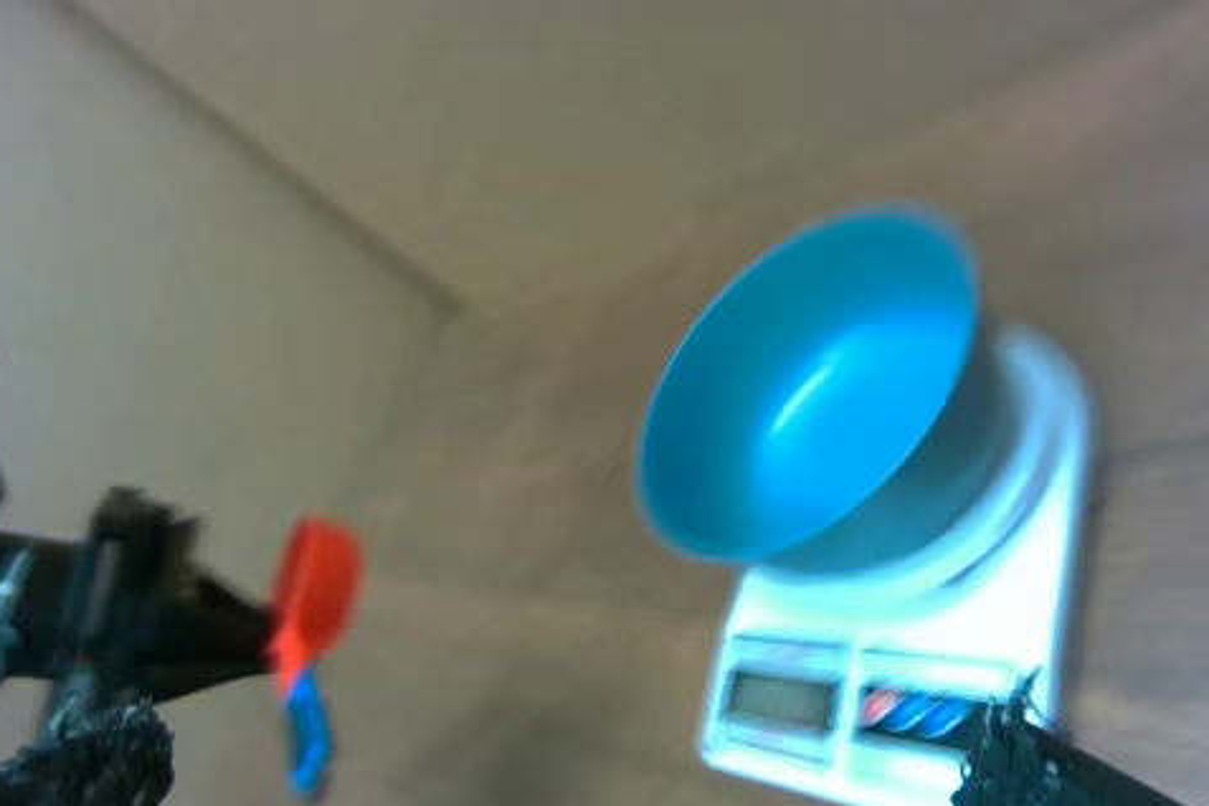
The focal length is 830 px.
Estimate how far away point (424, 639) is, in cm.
69.5
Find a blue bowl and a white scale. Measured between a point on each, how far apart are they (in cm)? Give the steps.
Blue bowl: pixel (819, 371), depth ≈ 41.1 cm
White scale: pixel (870, 657), depth ≈ 34.0 cm
Offset across the image ≈ 12.5 cm
Depth offset = 41.1 - 34.0 = 7.1 cm
Total distance = √(offset across the image² + depth offset²) = √(12.5² + 7.1²) = 14.4 cm
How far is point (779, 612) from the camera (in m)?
0.387
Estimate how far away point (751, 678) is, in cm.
38.4
